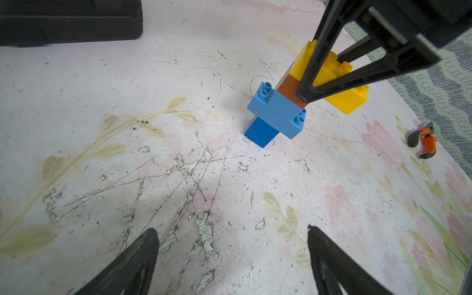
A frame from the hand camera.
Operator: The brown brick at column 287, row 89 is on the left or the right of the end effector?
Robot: right
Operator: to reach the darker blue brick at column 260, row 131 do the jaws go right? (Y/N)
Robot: Y
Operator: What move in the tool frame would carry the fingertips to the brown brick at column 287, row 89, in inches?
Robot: 2.0 in to the right, 2.4 in up and 3.8 in forward
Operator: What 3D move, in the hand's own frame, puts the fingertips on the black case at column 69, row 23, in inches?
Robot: 6.8 in to the left, 4.5 in up and 5.8 in forward
